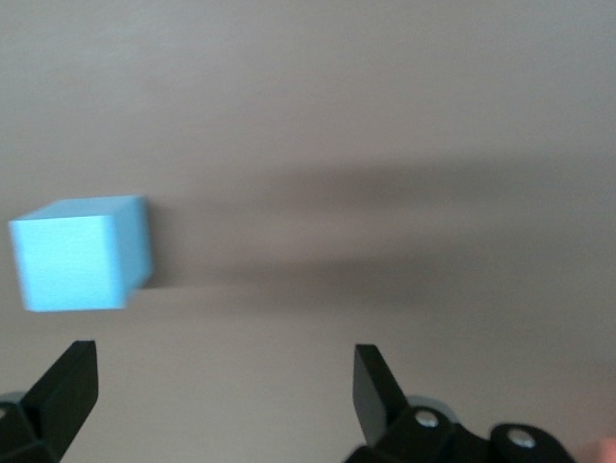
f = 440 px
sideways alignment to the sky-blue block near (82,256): left by 9.3 cm
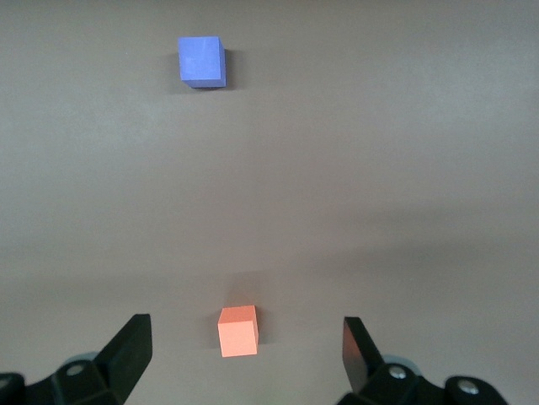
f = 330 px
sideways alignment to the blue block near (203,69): left by 8.7 cm
